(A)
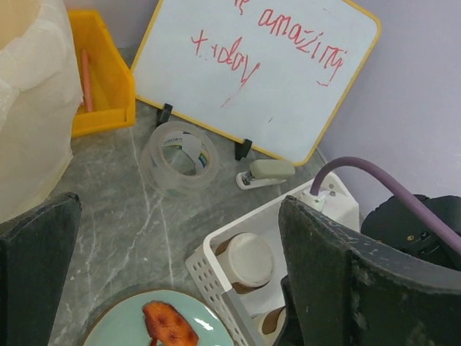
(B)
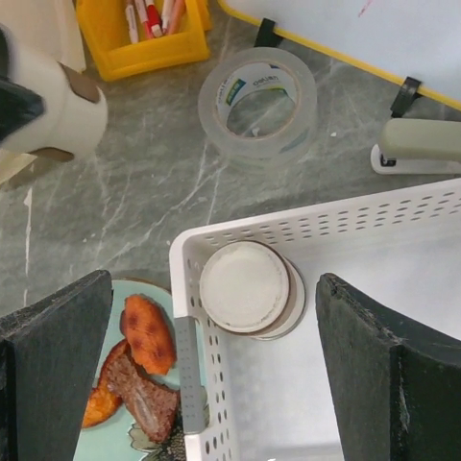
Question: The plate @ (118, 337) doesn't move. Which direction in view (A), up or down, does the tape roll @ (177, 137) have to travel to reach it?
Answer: down

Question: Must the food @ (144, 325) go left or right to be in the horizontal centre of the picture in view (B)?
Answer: right

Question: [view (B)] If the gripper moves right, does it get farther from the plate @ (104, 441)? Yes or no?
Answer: yes

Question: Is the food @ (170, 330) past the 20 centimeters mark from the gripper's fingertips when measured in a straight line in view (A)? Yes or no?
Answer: yes

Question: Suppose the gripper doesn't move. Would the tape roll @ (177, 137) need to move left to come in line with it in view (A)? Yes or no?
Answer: no

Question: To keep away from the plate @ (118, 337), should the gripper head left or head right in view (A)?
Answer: right

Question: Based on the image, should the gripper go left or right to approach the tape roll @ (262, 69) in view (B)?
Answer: right

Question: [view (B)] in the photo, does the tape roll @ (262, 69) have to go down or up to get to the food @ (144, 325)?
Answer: down

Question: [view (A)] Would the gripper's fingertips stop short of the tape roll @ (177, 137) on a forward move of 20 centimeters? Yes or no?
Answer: yes

